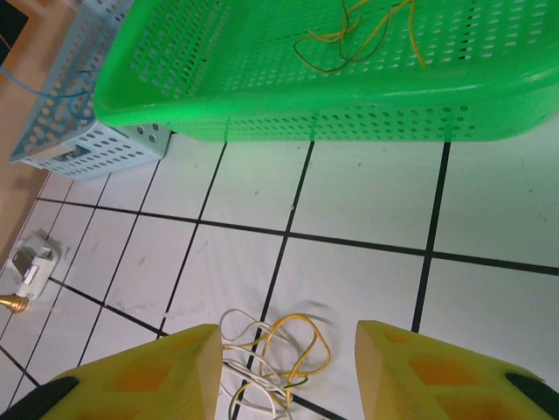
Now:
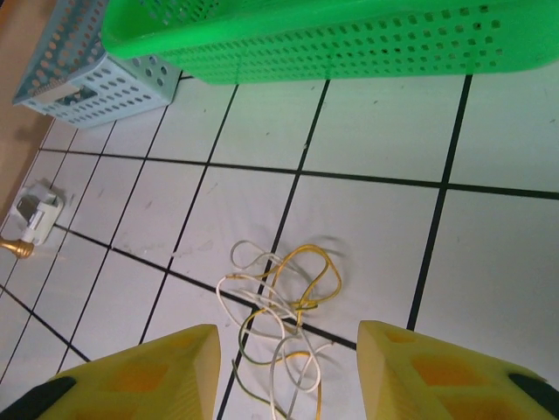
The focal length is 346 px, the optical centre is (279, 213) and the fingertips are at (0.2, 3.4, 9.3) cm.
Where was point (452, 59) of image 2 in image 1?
[428, 131]
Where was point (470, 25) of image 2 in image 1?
[441, 109]
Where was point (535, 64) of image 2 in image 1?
[509, 134]
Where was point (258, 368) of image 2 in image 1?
out of view
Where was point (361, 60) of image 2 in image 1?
[341, 130]
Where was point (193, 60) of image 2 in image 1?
[181, 125]
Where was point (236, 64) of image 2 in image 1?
[223, 129]
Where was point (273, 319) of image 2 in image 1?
[264, 391]
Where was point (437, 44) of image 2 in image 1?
[412, 120]
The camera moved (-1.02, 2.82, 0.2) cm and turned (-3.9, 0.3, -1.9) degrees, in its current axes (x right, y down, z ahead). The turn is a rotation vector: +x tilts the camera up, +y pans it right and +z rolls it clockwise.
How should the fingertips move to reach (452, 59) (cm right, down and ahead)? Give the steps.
Same point in image 1: (428, 131)
Lens distortion: small
With the camera's turn undone = (428, 131) rotated by (3.9, -0.3, 1.9) degrees = (432, 111)
Shift in y = 111 - 59 = 52 px
Pixels from centre = 111 - 213 = -102 px
Depth = (focal length · move down - pixels from centre · move ahead) / shift = (346 · 2.82 - (-102) · 0.2) / 52 = (975.72 - (-20.4)) / 52 = 996.12 / 52 = 19.2 cm
Right of the camera = (x - centre x) · depth / focal length = (452 - 279) · 19.2 / 346 = 9.6 cm
Down from the camera = (y - centre y) · depth / focal length = (59 - 213) · 19.2 / 346 = -8.5 cm
Offset = (right, down, depth) - fingertips = (9.6, -8.5, 19.2) - (0.2, 3.4, 9.3) = (9.4, -11.9, 9.9) cm
Between the fingers? no
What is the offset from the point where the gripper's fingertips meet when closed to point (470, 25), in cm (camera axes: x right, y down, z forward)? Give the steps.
Same point in image 1: (441, 109)
Lens distortion: small
With the camera's turn undone = (441, 109) rotated by (3.9, -0.3, 1.9) degrees = (446, 89)
Shift in y = 89 - 25 = 64 px
Pixels from centre = 89 - 213 = -124 px
Depth = (focal length · move down - pixels from centre · move ahead) / shift = (346 · 2.82 - (-124) · 0.2) / 64 = (975.72 - (-24.8)) / 64 = 1000.52 / 64 = 15.6 cm
Right of the camera ≈ 8.7 cm
Down from the camera ≈ -8.6 cm
Offset = (right, down, depth) - fingertips = (8.7, -8.6, 15.6) - (0.2, 3.4, 9.3) = (8.5, -12.0, 6.3) cm
Between the fingers? no
